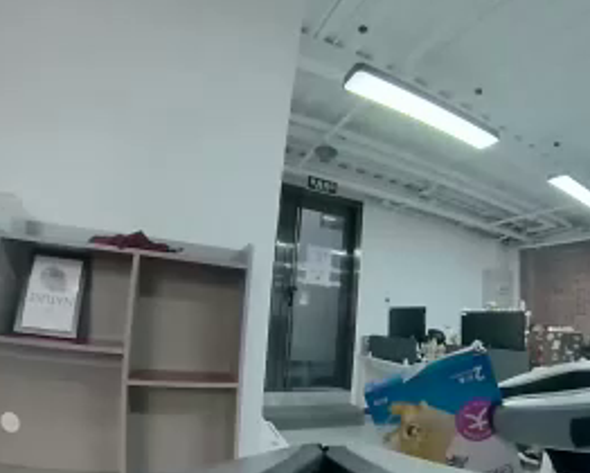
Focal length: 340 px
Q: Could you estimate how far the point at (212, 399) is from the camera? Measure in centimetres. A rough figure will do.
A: Around 79 cm
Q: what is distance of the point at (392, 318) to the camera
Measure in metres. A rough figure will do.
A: Around 3.39 m
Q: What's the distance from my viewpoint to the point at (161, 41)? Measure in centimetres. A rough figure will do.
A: Around 93 cm
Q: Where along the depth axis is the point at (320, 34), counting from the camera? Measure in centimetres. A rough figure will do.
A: Around 204 cm
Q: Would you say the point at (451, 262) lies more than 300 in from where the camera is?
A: No
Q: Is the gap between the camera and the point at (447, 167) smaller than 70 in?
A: No
